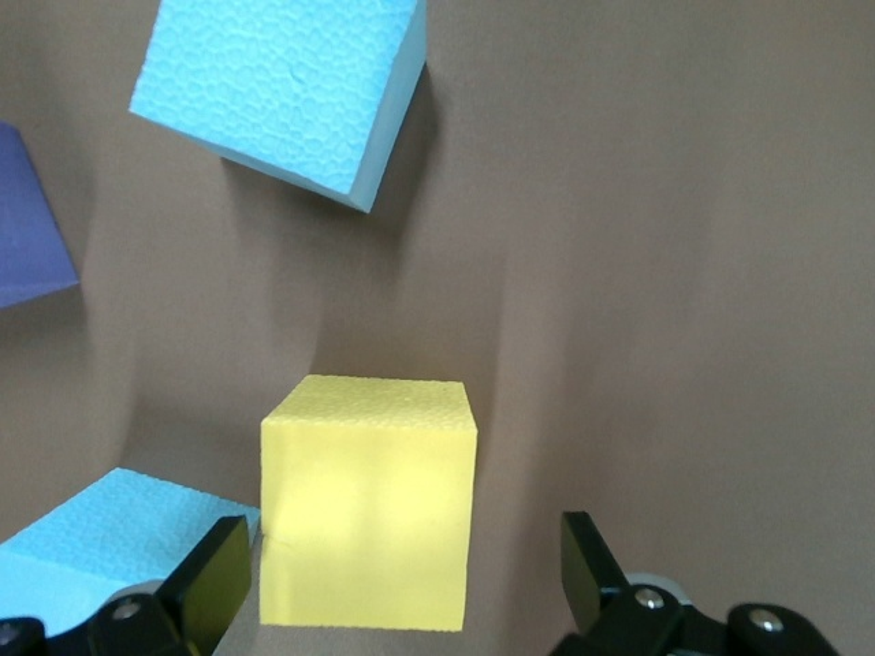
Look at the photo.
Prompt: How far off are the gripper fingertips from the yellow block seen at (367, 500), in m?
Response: 0.025m

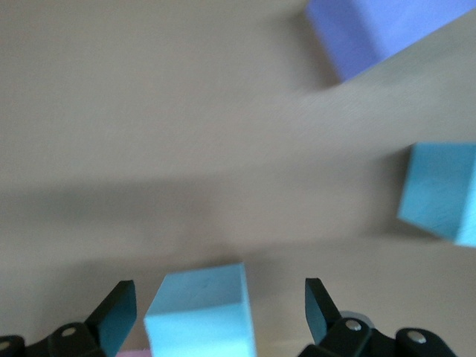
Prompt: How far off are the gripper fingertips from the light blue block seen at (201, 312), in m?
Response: 0.018m

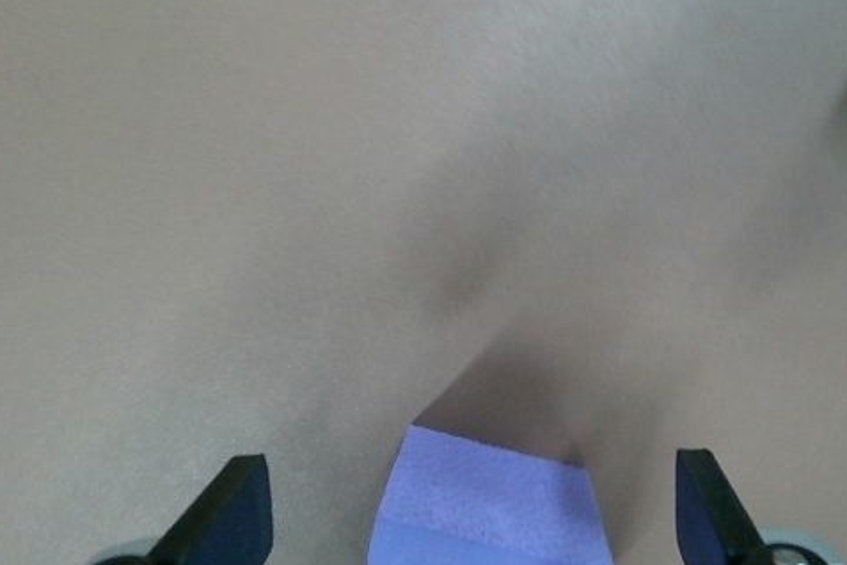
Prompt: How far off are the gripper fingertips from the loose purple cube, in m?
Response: 0.025m

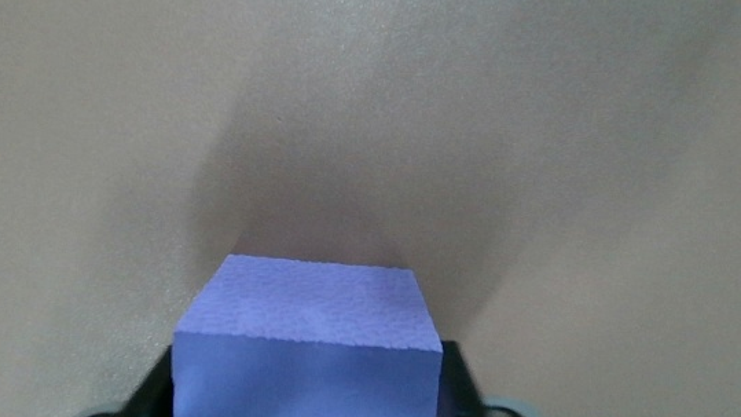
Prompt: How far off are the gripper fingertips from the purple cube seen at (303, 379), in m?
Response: 0.050m

